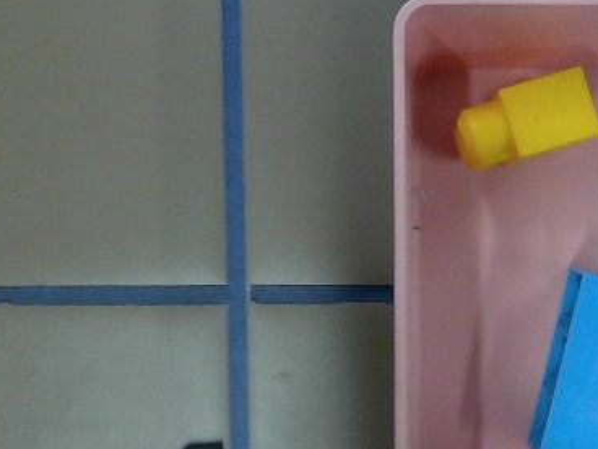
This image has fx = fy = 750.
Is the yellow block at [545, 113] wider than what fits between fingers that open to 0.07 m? no
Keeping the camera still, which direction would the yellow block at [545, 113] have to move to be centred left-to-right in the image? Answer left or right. left
